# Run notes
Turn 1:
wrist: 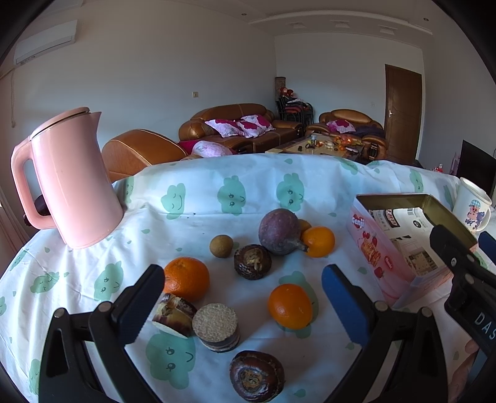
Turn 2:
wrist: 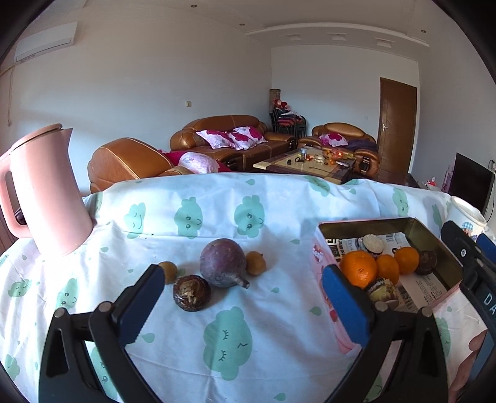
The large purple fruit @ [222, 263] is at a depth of 17 centimetres.
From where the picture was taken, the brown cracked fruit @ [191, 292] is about 16 centimetres away.
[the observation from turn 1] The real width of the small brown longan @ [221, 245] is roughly 3 centimetres.
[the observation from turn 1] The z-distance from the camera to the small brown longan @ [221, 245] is 20 centimetres.
